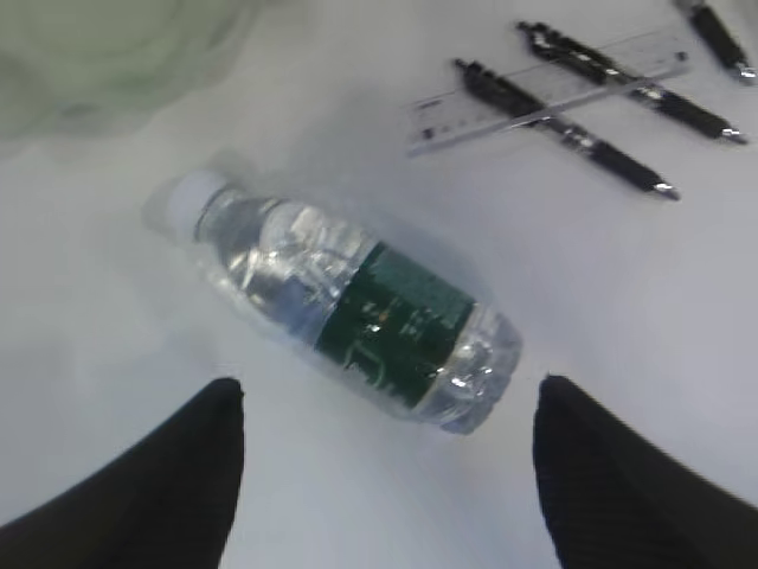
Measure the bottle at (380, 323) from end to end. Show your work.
Actual span: about 17.4 cm
Edge pixels: (170, 195), (500, 397)
Span in pixels = sqrt((500 - 170)^2 + (397 - 195)^2) = 387 px
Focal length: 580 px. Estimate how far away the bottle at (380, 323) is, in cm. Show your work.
Distance from the camera = focal length * actual span / span in pixels = 580 * 17.4 / 387 = 26.1 cm
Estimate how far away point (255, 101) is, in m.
0.322
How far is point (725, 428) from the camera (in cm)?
30.6
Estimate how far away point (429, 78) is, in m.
0.328
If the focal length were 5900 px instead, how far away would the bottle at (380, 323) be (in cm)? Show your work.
Distance from the camera = focal length * actual span / span in pixels = 5900 * 17.4 / 387 = 265.3 cm
